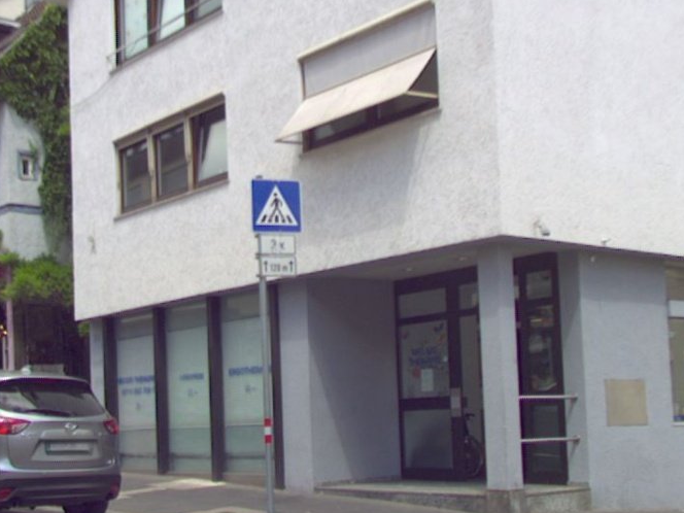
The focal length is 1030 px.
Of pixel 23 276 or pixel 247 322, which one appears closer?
pixel 247 322

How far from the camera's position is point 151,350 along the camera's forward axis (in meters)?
15.9

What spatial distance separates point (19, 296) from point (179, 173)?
6.00 meters

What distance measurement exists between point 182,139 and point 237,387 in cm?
371

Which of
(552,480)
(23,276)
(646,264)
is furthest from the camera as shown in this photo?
(23,276)

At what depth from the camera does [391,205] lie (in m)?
12.2

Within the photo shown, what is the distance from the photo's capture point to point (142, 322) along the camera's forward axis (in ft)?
53.8

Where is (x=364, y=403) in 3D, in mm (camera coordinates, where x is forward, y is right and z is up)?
(14061, 293, -1948)

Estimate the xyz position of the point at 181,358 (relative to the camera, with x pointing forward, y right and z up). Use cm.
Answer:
(1560, -246, -152)

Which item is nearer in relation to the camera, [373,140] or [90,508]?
[90,508]

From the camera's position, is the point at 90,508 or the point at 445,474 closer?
the point at 90,508

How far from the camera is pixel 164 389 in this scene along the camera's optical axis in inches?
621

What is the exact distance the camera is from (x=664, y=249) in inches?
535

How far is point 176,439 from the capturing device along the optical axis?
51.3 feet

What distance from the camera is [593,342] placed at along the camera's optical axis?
12.4 metres

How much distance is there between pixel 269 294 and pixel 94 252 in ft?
14.3

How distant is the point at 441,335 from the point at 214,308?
3.34 metres

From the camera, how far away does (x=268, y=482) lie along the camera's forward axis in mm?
13591

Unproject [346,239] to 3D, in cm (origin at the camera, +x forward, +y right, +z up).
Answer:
(1264, 3, 19)

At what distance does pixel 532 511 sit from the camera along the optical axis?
11066 millimetres

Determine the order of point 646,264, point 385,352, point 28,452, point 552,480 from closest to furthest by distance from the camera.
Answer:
point 28,452 → point 552,480 → point 646,264 → point 385,352

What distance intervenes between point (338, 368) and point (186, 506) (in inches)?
127

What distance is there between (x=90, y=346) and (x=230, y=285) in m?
7.16
